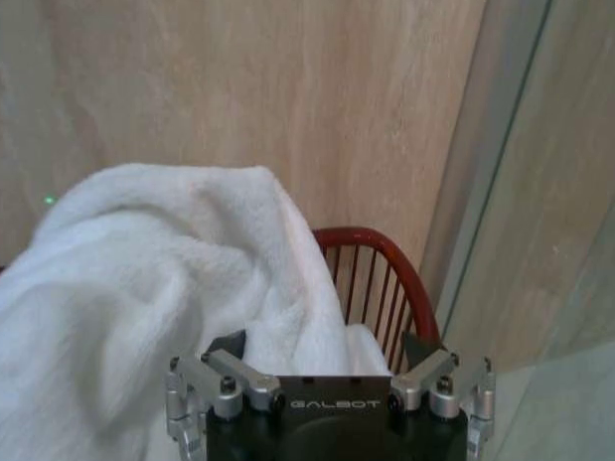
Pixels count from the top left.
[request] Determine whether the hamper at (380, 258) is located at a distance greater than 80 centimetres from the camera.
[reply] no
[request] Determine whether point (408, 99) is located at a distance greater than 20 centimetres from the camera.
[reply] yes
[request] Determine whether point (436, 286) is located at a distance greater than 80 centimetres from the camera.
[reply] no
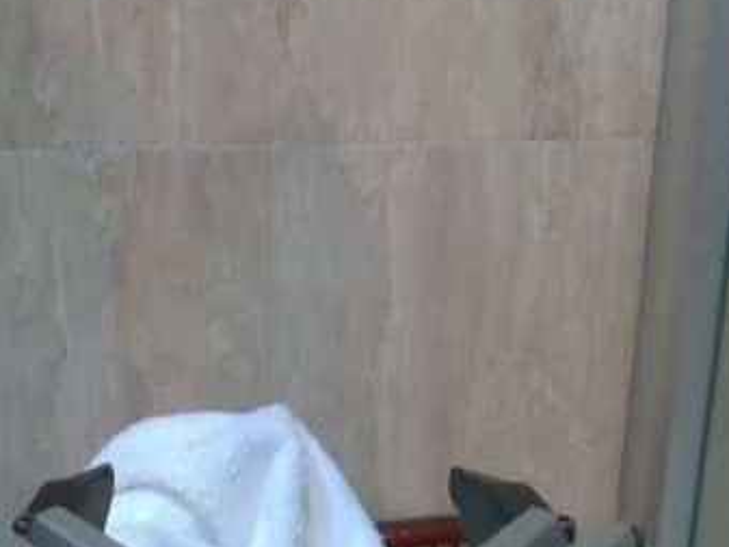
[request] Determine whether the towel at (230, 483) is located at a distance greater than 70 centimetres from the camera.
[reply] no
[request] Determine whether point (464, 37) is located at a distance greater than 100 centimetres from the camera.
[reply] no
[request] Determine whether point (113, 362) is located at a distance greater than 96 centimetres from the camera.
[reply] no
